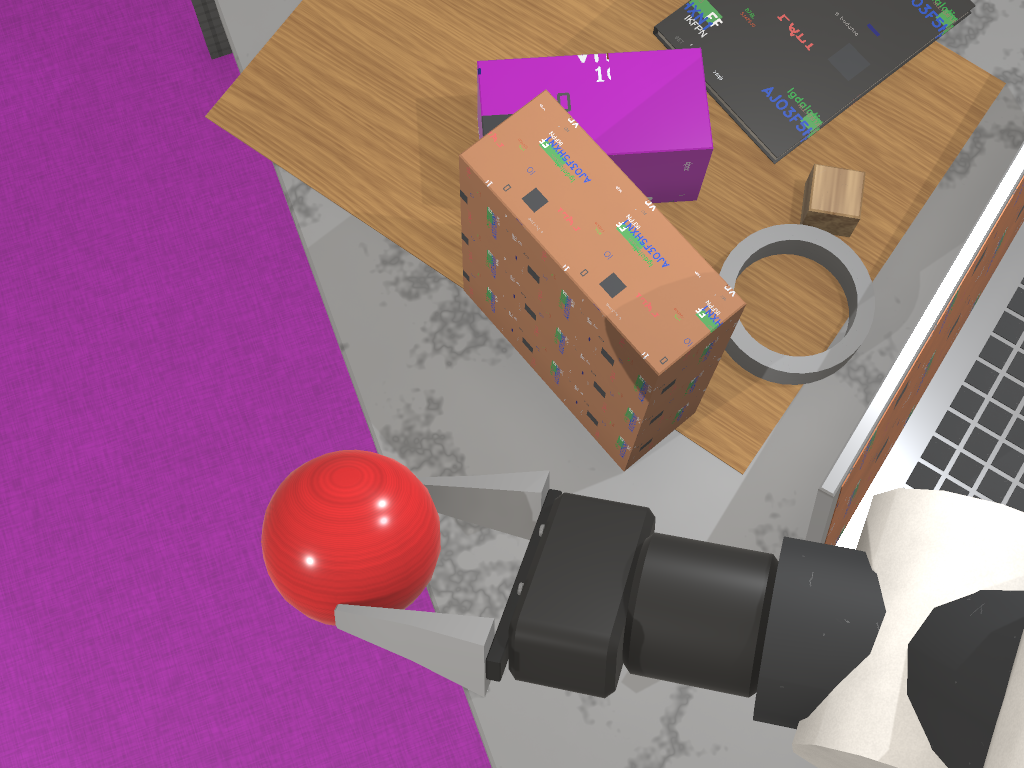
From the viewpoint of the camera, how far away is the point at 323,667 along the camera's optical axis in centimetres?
154.8

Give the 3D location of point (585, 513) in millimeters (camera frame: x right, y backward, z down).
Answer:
(30, -640, 53)

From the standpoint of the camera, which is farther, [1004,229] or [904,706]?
[1004,229]

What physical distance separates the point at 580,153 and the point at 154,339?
94.6 cm

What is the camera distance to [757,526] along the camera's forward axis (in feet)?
3.094

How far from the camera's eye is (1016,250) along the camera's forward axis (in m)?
0.985

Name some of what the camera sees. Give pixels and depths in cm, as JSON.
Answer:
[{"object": "block", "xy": [833, 199], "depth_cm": 97.0}]

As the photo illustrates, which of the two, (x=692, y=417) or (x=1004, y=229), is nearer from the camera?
(x=1004, y=229)

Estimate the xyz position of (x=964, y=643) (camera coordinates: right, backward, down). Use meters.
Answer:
(0.154, -0.533, 0.088)

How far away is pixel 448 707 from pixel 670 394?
78.4 cm

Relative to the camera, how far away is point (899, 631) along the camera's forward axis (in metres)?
0.565

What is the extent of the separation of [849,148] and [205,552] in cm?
83.6

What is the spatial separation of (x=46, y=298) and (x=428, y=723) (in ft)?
1.969

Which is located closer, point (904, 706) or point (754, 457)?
point (904, 706)

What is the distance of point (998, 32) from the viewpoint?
1043mm

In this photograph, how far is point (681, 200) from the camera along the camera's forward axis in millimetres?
1000

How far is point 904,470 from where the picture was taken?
0.942 metres

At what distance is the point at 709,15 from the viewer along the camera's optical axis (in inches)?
40.55
